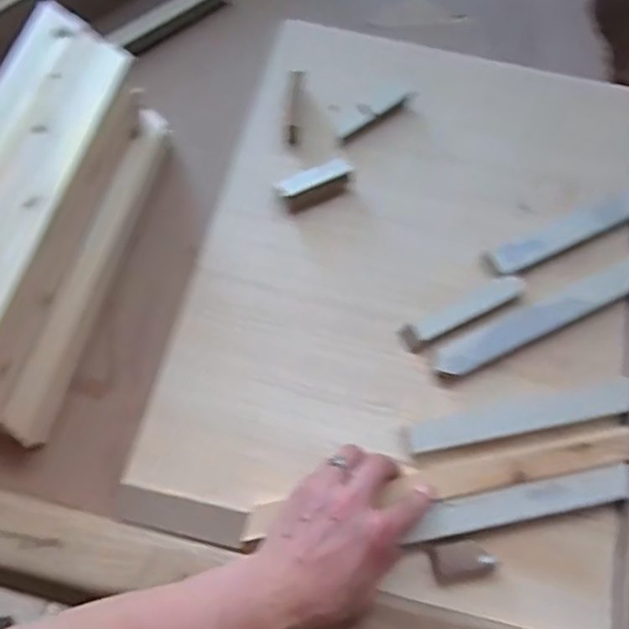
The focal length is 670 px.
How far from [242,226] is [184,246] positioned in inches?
3.35

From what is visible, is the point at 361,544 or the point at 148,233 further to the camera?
the point at 148,233

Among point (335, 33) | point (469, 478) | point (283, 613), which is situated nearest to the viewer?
point (283, 613)

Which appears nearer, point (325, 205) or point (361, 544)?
point (361, 544)

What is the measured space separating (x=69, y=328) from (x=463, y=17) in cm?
58.5

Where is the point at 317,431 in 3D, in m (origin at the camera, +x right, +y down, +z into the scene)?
(0.003, 0.106, 0.601)

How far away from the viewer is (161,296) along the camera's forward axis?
2.273ft

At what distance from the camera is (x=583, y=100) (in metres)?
0.768

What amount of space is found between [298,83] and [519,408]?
0.413 m

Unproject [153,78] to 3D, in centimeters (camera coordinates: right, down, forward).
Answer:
(-18.3, -26.7, 75.4)

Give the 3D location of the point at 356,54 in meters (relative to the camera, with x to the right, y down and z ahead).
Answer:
(0.049, -0.306, 0.783)

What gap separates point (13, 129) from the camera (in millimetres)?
594

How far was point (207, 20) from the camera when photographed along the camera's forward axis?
79.3 cm

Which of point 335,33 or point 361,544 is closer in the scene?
point 361,544

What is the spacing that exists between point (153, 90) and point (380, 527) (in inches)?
21.41

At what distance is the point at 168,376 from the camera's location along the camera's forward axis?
0.613m

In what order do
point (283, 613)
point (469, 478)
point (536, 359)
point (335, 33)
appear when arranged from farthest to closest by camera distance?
point (335, 33) → point (536, 359) → point (469, 478) → point (283, 613)

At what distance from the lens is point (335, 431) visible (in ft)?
1.972

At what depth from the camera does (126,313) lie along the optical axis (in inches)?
25.97

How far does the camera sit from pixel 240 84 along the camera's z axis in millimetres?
814

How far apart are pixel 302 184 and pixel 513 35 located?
0.355m

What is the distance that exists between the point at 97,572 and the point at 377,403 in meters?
0.274

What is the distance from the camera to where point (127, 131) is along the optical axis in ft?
2.197
